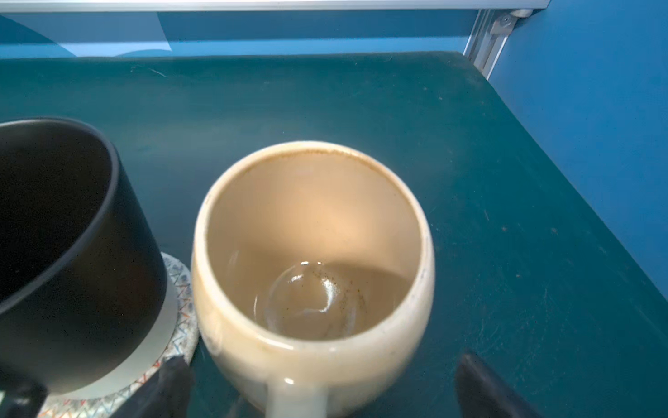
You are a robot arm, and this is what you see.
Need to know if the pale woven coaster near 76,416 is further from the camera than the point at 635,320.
no

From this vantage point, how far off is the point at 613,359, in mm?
197 millimeters

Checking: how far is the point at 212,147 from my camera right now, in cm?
27.4 centimeters

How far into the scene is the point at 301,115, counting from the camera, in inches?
12.4 inches

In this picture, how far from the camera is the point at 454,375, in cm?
18.1 centimeters

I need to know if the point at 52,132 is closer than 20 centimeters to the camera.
yes

